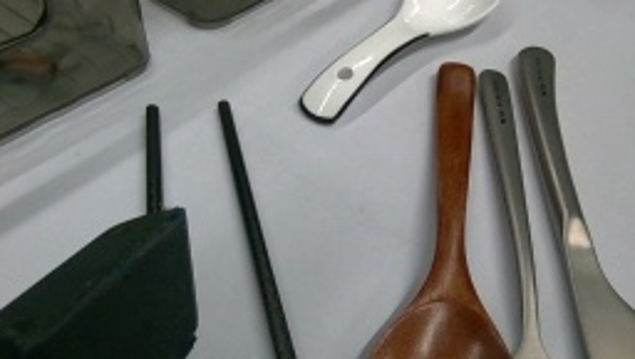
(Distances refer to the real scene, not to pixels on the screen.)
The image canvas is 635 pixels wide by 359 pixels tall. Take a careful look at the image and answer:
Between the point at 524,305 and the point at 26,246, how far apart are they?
14.4 centimetres

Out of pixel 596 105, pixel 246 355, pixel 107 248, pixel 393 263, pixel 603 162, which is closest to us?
pixel 107 248

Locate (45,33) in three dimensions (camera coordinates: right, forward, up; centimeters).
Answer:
(-8.2, 17.8, 4.4)

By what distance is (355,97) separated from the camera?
0.21 meters

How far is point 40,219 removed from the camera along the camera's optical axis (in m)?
0.17

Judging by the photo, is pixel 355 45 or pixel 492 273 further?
pixel 355 45

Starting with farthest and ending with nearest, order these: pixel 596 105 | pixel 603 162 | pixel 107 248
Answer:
1. pixel 596 105
2. pixel 603 162
3. pixel 107 248

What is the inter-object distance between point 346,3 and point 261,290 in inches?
6.37

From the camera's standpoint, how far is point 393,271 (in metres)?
0.16

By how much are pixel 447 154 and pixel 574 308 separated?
0.07m

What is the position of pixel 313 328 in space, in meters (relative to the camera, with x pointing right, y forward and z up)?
(-0.001, 0.149, -0.041)

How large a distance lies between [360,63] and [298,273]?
92mm

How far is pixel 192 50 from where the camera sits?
0.23 m

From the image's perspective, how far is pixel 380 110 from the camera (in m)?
0.21

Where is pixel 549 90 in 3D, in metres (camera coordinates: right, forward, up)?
(0.101, 0.223, 0.039)

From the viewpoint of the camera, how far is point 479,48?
0.25 metres

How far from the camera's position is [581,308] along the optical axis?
0.15 metres

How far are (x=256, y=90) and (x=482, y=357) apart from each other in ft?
0.44

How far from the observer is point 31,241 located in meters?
0.16

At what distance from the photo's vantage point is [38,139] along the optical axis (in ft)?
0.63

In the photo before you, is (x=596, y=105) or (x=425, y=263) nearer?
(x=425, y=263)

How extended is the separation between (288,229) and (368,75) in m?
0.07

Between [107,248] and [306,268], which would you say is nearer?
[107,248]
